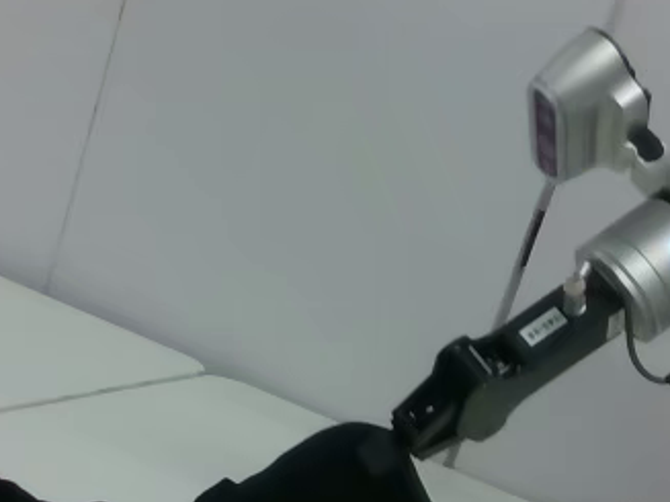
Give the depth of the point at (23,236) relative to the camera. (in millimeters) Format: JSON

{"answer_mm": 1057}

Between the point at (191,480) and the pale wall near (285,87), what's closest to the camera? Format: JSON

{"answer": "point at (191,480)"}

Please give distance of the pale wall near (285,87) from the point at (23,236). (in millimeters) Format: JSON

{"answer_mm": 267}

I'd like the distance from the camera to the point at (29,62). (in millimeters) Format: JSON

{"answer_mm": 1050}

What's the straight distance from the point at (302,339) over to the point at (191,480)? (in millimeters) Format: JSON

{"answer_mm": 281}

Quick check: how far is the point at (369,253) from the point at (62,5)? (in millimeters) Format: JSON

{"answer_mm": 335}

